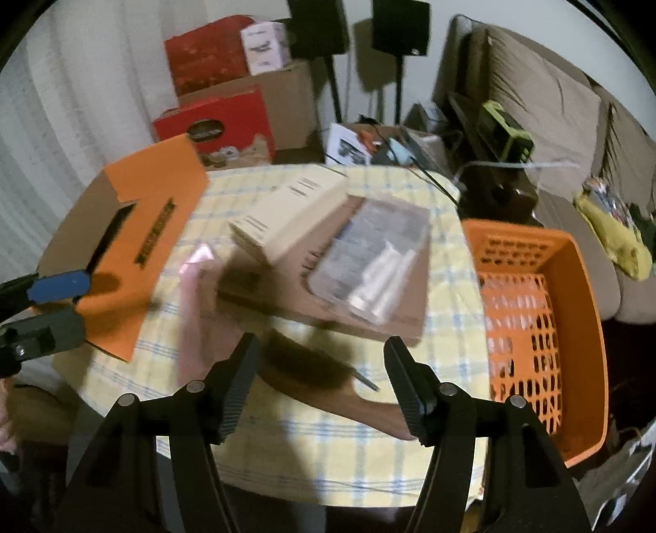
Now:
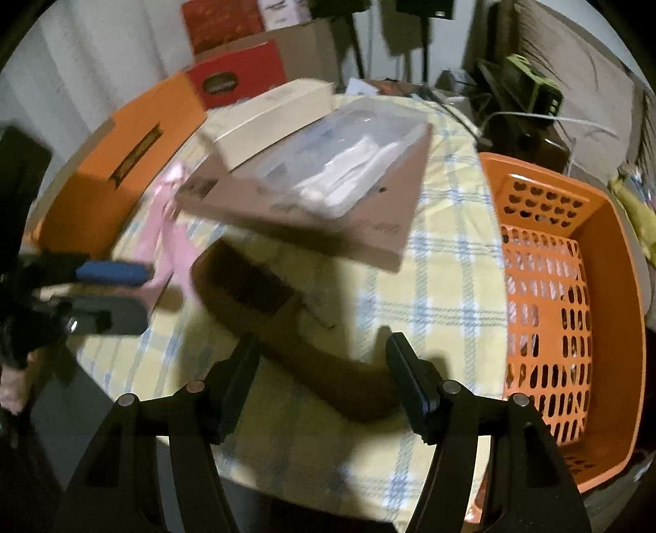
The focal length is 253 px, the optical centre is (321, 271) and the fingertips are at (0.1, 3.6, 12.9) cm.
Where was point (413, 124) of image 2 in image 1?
[421, 227]
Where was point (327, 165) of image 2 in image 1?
[365, 276]
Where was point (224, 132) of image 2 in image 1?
[268, 235]
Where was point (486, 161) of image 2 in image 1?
[468, 230]
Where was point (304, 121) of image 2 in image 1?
[327, 210]
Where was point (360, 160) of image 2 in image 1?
[389, 270]
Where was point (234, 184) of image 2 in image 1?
[279, 281]
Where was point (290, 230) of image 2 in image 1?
[337, 325]
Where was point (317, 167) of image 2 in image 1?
[356, 277]
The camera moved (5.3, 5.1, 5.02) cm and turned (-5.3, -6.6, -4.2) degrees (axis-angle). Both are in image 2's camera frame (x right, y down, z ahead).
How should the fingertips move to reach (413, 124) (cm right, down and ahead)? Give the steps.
Match in image 1: (421, 227)
Lens distortion: too large to triangulate
Depth by eye: about 14.7 cm
Right of the camera: about 6.4 cm
Down from the camera: about -10.4 cm
Offset = (right, down, depth) - fingertips = (6.4, -10.4, 14.7) - (0.1, 3.6, 12.9) = (6.3, -14.0, 1.8) cm
Between the fingers? no
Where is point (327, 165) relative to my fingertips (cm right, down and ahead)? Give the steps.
Match in image 1: (365, 276)
Lens distortion: too large to triangulate
Depth by eye: about 13.8 cm
Right of the camera: about 0.3 cm
Down from the camera: about -6.2 cm
Offset = (right, down, depth) - fingertips = (0.3, -6.2, 13.8) - (0.1, 3.6, 12.9) = (0.2, -9.8, 0.9) cm
Between the fingers? no
